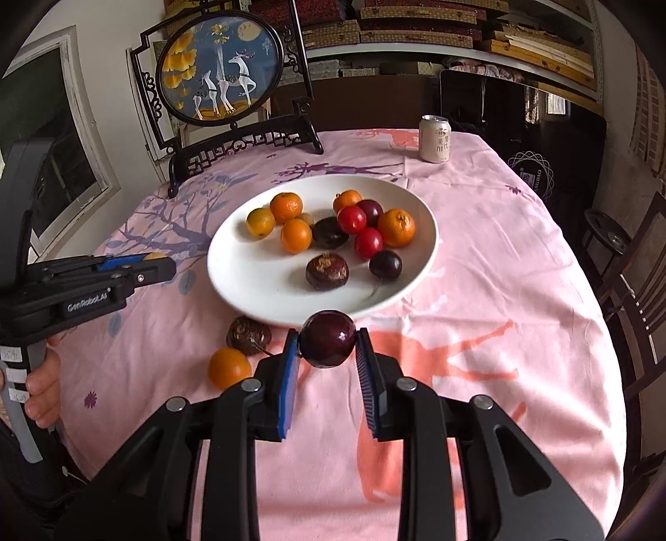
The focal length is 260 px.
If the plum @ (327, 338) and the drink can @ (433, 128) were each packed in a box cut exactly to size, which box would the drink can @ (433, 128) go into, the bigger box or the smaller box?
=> the bigger box
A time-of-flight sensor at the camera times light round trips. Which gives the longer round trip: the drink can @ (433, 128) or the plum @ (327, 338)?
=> the drink can
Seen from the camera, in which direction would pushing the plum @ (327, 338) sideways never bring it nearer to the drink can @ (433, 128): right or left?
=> left
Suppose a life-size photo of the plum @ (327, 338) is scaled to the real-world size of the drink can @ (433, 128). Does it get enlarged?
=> yes
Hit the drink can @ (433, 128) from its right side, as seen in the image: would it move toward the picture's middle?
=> yes
